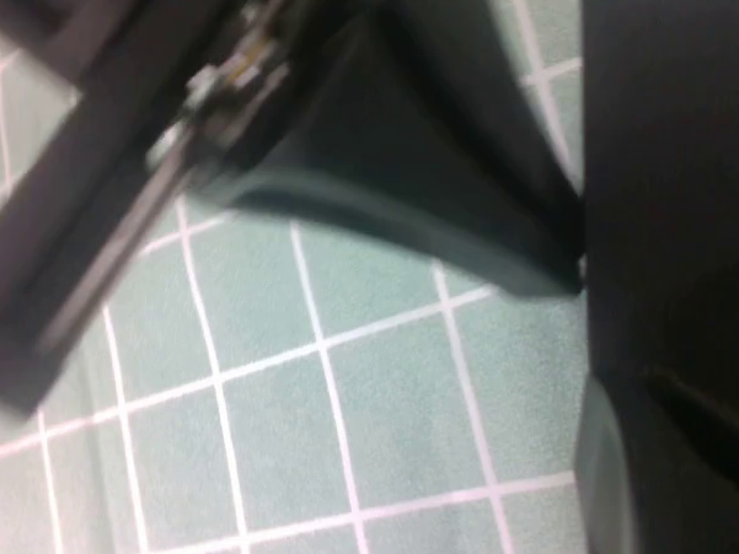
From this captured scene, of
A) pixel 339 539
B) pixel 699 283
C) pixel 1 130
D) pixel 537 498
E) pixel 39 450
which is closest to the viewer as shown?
pixel 699 283

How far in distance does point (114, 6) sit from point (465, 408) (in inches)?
4.96

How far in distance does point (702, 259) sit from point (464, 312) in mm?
75

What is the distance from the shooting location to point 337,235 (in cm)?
21.0

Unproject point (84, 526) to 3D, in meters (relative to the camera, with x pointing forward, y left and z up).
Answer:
(0.246, 0.095, -0.083)

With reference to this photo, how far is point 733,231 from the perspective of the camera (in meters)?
0.120

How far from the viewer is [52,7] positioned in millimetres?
101

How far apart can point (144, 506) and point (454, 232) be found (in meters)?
0.157

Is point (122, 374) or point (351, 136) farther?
point (122, 374)

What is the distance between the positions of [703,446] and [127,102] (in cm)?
8.7

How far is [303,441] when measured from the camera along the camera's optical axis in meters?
0.209

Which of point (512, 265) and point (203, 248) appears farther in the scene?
point (203, 248)

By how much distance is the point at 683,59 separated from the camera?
5.04 inches

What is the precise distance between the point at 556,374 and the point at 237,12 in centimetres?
11.0

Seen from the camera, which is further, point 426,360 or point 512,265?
point 426,360

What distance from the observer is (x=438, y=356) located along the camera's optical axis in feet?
0.628

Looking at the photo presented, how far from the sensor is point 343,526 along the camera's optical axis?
7.84 inches

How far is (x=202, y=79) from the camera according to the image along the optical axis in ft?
0.355

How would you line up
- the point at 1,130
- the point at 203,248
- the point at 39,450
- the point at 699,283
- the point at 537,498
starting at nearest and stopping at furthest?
the point at 699,283 → the point at 537,498 → the point at 203,248 → the point at 39,450 → the point at 1,130

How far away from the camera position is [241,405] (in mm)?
221

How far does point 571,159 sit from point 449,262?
53 millimetres

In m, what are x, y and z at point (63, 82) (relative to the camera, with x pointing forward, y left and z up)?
(0.099, 0.040, 0.025)

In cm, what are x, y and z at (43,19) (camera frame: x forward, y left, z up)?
(10.2, 4.4, 3.5)
